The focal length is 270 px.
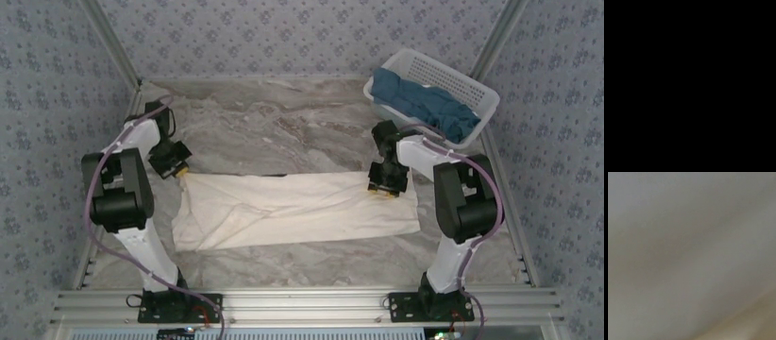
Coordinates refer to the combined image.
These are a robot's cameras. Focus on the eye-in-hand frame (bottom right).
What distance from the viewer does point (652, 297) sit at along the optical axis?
0.084 meters

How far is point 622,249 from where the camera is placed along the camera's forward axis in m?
0.079

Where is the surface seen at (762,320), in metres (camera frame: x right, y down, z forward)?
(0.023, 0.021, 0.086)

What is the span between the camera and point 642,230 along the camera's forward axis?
0.077 m

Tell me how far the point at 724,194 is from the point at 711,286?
2.8 centimetres

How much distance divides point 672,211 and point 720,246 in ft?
0.055

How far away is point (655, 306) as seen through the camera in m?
0.086

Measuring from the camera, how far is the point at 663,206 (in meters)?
0.074

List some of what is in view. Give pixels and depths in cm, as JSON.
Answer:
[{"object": "shirt", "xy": [679, 244], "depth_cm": 7.8}]

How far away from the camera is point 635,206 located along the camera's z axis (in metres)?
0.075

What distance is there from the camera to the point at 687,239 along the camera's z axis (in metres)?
0.077

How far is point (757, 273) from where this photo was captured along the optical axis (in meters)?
0.080

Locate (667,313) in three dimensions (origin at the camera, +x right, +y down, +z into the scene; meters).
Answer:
(-0.008, 0.019, 0.086)

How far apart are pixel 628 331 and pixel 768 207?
0.197 feet
